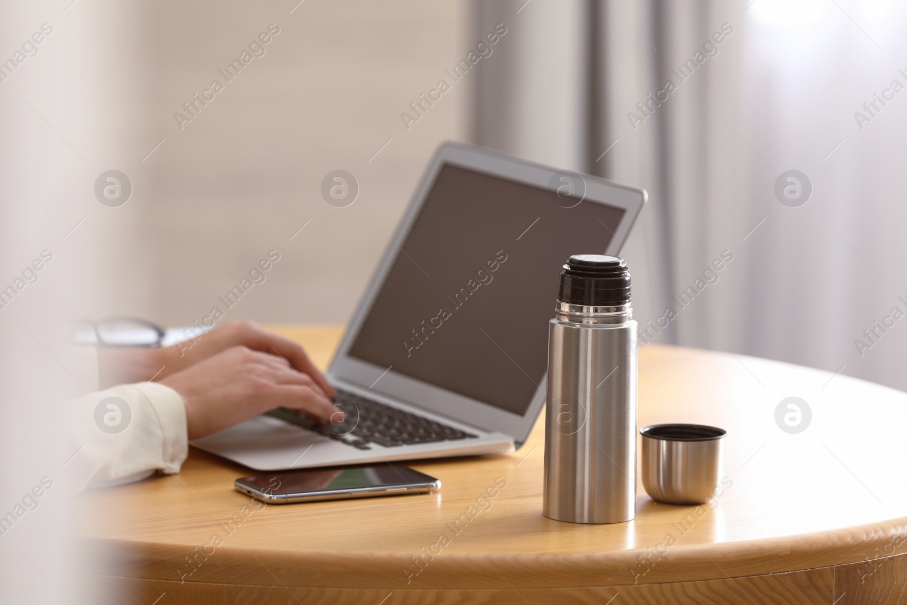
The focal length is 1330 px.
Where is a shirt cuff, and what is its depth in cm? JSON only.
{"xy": [169, 423], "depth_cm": 103.1}
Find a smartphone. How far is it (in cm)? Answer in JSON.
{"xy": [337, 485], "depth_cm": 95.8}
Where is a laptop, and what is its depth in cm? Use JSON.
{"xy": [449, 320], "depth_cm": 123.2}
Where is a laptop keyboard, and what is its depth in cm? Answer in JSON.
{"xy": [374, 423], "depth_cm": 113.6}
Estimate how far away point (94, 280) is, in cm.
58.5
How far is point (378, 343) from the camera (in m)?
1.310
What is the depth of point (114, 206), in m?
0.590
